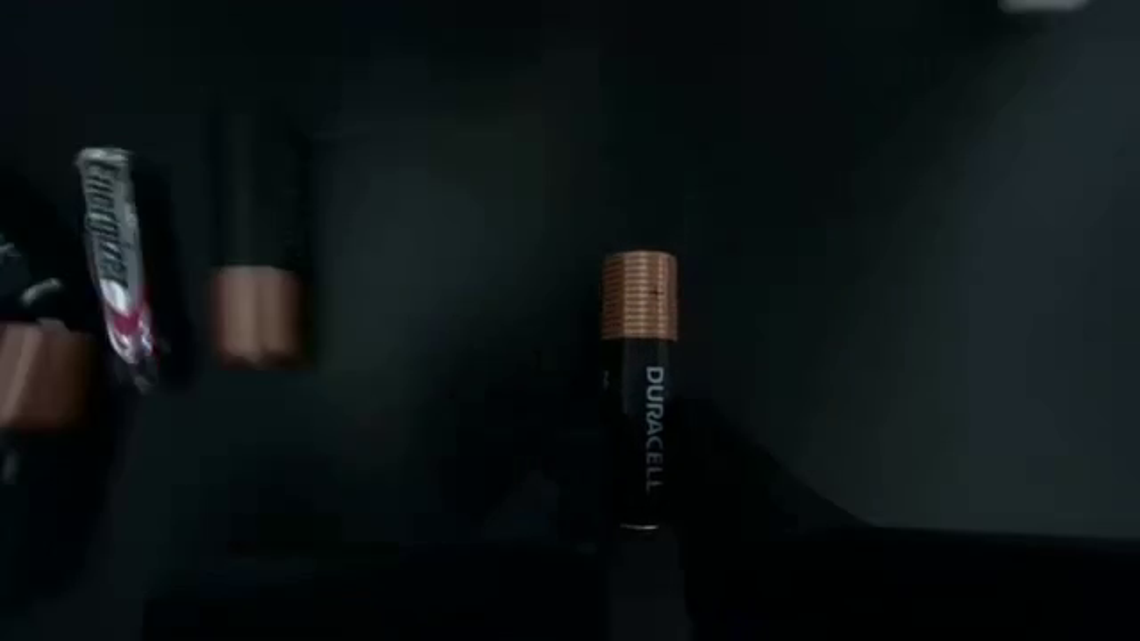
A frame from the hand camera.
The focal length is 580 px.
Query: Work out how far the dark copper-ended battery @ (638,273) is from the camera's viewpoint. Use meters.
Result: 0.10 m
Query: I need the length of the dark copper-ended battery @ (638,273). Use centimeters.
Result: 5 cm
